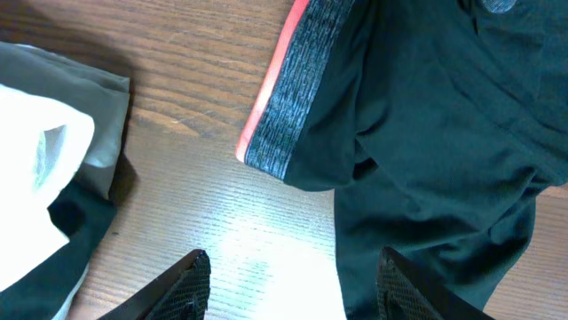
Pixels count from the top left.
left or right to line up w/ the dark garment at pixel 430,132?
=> Right, I think.
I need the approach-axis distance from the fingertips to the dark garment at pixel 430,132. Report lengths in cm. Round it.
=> 16 cm more.
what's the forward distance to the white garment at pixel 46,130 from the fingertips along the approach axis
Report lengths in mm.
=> 98 mm from the fingertips.
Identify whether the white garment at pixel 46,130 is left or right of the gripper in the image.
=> Left, judging by the image.
